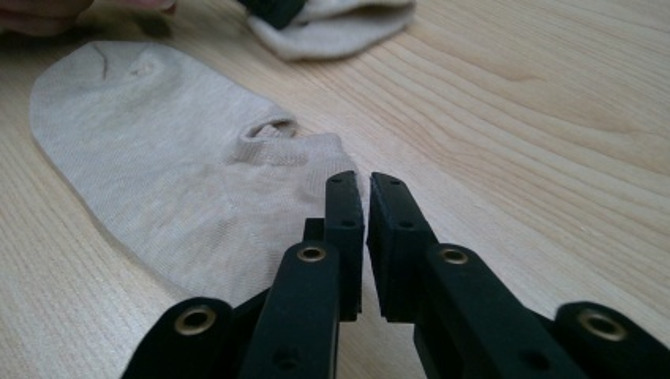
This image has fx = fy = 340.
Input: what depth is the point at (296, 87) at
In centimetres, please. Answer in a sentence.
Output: The point at (296, 87) sits 17 centimeters from the camera.
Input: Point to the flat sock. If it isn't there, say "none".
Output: (166, 172)
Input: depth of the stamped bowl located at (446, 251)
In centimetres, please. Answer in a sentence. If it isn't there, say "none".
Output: none
